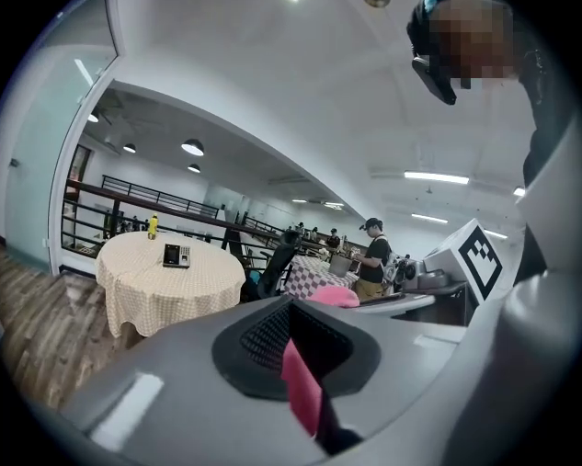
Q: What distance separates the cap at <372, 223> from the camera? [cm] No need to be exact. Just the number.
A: 183
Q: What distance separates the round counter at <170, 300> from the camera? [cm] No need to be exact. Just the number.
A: 47
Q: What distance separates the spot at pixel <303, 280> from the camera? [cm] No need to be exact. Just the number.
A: 177
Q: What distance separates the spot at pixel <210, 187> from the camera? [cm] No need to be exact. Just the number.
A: 675
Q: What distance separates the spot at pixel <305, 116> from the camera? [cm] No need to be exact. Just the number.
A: 208
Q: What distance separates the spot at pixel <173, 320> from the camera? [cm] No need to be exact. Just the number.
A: 50
